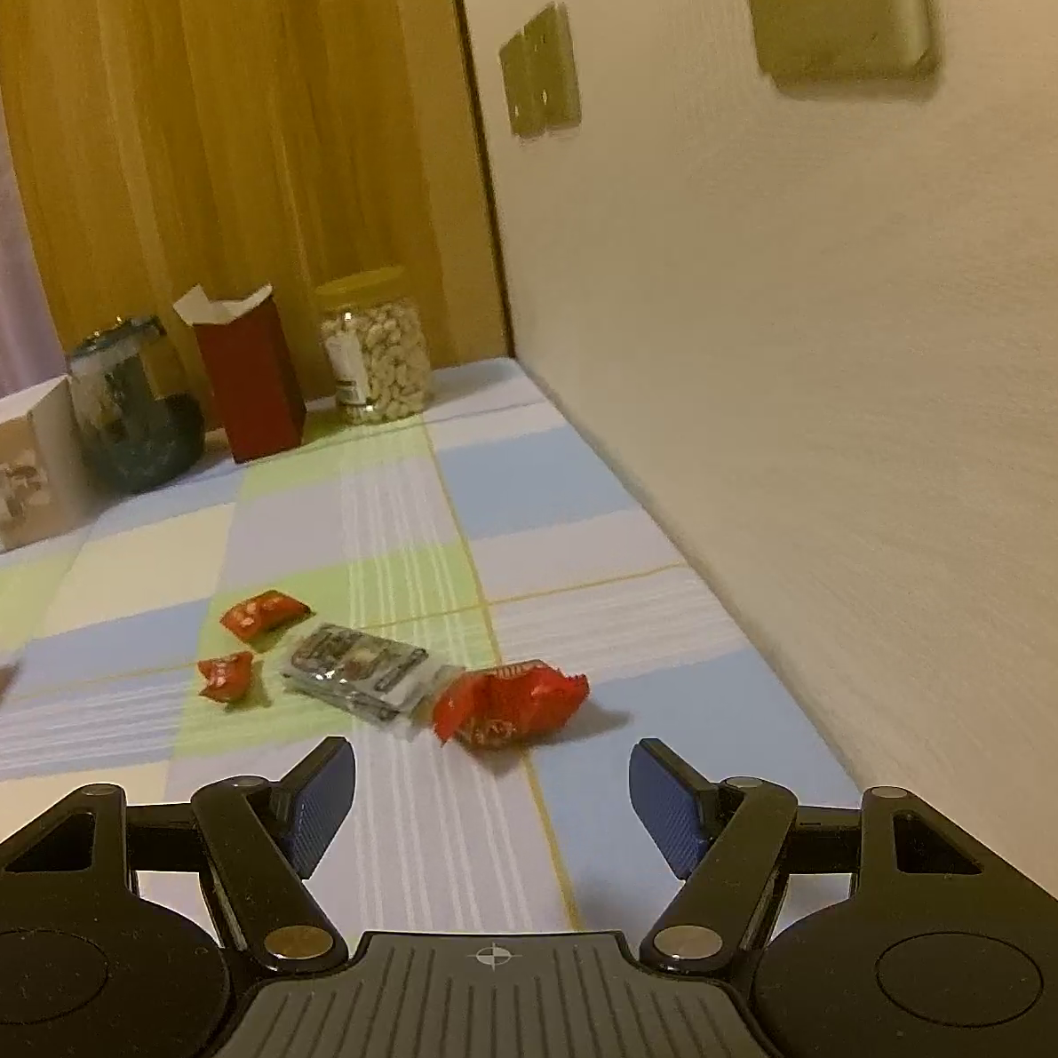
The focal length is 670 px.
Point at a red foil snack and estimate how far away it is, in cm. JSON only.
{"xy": [521, 700], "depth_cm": 26.2}
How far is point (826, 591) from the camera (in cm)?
24.1
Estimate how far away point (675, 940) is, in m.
0.058
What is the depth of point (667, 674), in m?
0.302
